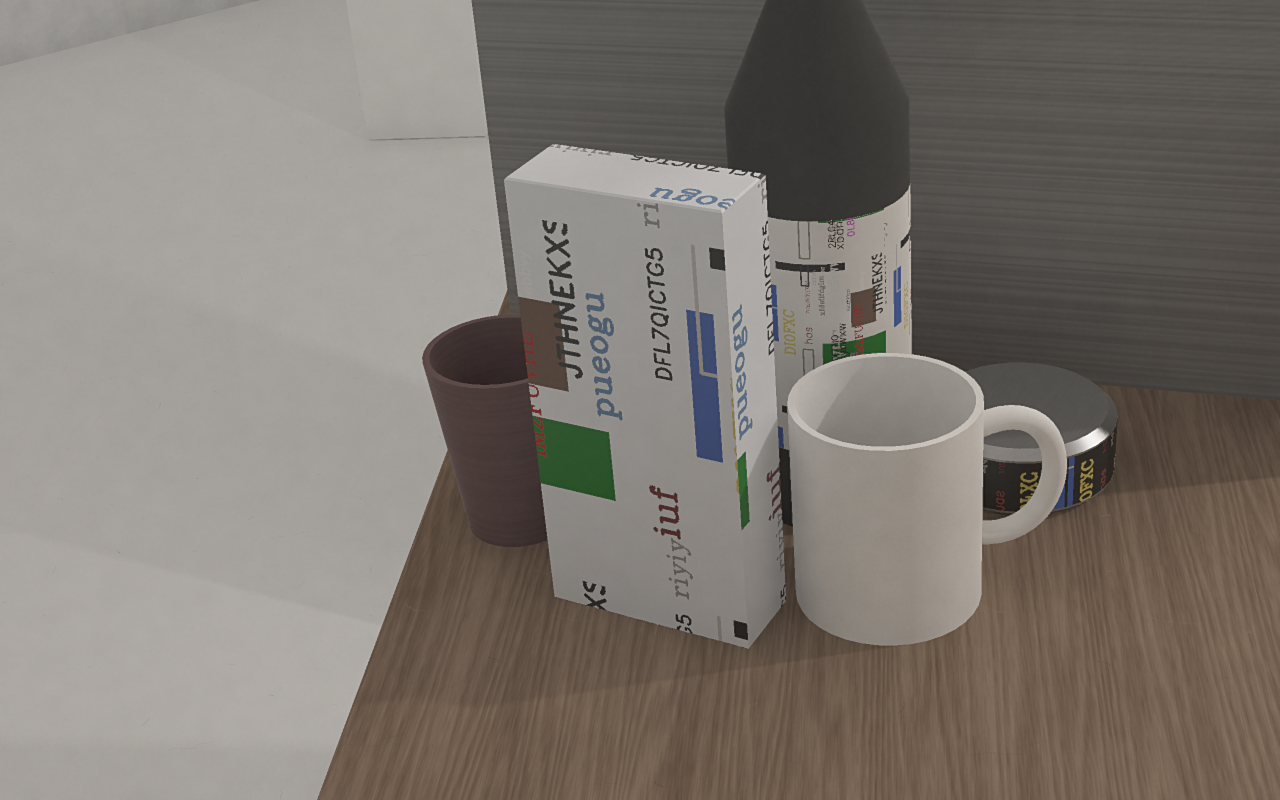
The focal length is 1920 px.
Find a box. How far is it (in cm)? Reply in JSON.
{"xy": [652, 386], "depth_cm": 74.0}
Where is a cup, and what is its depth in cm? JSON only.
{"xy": [489, 427], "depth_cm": 82.0}
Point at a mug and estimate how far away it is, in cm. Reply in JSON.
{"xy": [900, 503], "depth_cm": 74.3}
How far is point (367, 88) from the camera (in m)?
3.253
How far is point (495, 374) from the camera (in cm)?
87.3
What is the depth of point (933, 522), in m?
0.750
